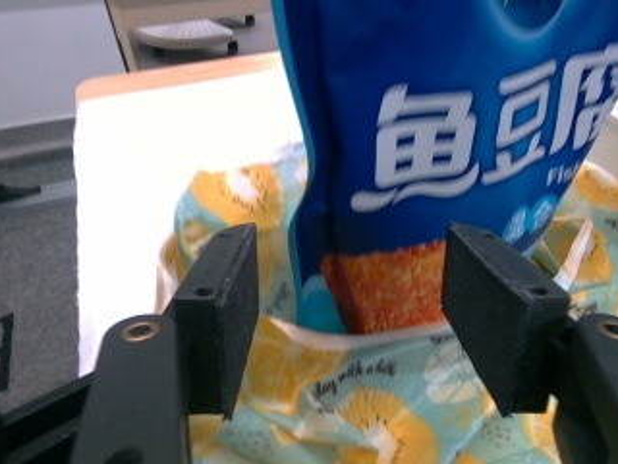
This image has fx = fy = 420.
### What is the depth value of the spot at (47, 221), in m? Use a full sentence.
Along the camera's viewing axis, the spot at (47, 221) is 1.163 meters out.

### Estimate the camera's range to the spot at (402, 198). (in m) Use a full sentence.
The range from the camera to the spot at (402, 198) is 0.142 meters.

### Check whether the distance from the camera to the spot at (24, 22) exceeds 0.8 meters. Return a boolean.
true

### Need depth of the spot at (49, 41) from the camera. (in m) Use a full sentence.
Looking through the camera, the spot at (49, 41) is about 1.231 meters away.

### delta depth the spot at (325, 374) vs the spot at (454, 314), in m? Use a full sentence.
Taking the spot at (454, 314) as the reference, the spot at (325, 374) is farther away by 0.073 meters.

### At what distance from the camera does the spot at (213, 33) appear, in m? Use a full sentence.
Seen from the camera, the spot at (213, 33) lies at a depth of 1.826 meters.

